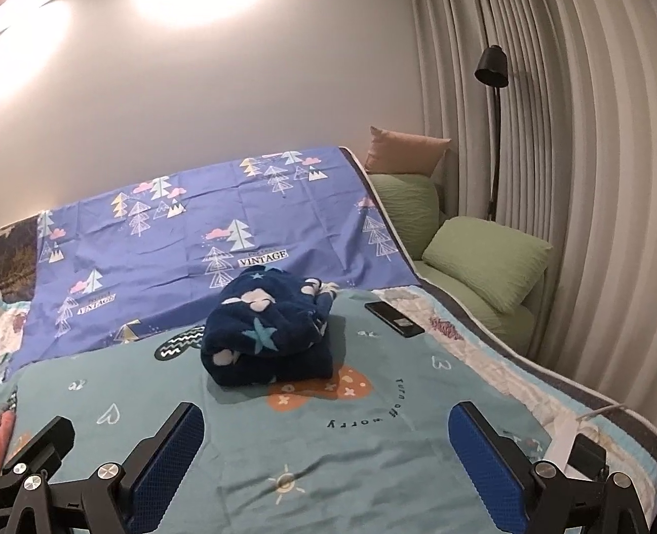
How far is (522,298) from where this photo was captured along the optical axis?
86.6 centimetres

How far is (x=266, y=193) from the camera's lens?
120.2 centimetres

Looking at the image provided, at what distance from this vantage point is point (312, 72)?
1.342 metres

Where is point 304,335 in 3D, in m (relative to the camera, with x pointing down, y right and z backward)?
(0.091, -0.032, -0.407)

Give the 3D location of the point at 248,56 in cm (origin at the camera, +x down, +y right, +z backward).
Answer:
(-102.5, -36.8, -122.1)

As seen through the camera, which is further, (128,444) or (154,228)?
(154,228)

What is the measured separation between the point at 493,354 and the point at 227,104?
4.607 ft

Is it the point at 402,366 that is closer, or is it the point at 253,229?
the point at 402,366

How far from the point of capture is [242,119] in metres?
1.291

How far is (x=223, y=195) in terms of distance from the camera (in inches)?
45.94

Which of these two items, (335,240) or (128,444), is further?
(335,240)

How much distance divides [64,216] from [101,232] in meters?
0.256

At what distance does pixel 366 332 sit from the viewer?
60.6cm

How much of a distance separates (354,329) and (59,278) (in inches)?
43.79

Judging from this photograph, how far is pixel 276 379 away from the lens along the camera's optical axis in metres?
0.405

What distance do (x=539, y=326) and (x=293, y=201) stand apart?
42.60 inches

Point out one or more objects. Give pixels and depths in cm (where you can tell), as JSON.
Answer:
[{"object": "white cable", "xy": [597, 412]}, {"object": "dark phone", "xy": [395, 319], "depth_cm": 69.8}]

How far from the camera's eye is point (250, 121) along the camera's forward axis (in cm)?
130.4
